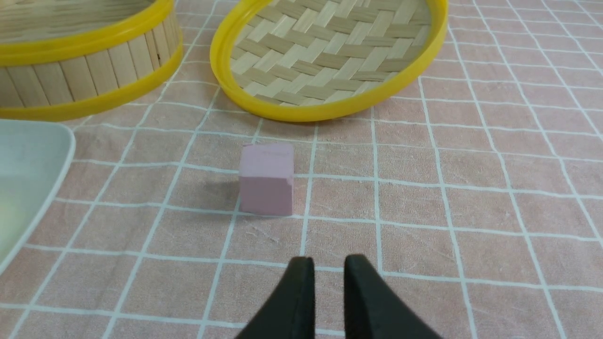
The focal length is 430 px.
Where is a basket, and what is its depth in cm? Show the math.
Position in the image: (313, 58)
Edge pixels: (210, 60), (431, 60)
Span in pixels = 431 − 210 = 221 px
Physical span ≈ 20.9 cm
Depth = focal length × physical span / span in pixels = 430 × 20.9 / 221 = 40.7 cm
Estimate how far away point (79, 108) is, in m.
0.372
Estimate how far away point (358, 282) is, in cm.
9.6
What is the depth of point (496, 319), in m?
0.242
